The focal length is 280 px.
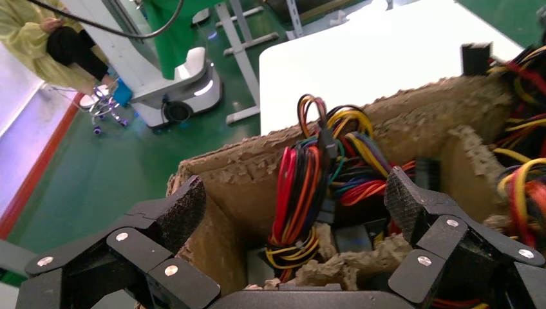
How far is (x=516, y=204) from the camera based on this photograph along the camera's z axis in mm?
123

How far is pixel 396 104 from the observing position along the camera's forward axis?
0.672ft

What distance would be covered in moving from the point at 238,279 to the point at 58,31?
2.17 m

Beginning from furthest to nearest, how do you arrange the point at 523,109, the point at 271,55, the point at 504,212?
the point at 271,55, the point at 523,109, the point at 504,212

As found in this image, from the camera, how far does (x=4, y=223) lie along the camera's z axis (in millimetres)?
2034

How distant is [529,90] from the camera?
0.18 m

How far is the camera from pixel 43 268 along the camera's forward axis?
7.8 cm

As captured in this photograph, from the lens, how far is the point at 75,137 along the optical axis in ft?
8.75

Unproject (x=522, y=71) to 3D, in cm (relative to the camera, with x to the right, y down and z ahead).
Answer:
(15.6, -5.4, 17.6)

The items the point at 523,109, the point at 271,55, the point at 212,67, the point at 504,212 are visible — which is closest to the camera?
the point at 504,212

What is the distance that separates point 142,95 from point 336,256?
2.03 m

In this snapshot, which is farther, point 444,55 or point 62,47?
point 62,47

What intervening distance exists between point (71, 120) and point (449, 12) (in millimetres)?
3290

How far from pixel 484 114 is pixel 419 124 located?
0.153 feet

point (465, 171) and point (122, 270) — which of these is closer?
point (122, 270)

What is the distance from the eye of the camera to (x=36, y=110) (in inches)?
97.37

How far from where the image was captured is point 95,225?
172.8cm

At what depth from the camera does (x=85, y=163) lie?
225.2cm

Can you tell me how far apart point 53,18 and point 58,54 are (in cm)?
20.7

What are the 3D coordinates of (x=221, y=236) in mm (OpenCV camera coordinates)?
(-47, 70, 247)

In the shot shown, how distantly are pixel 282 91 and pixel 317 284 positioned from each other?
0.67 m

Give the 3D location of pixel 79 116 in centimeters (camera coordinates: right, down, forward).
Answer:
(-207.7, -43.6, 295.4)
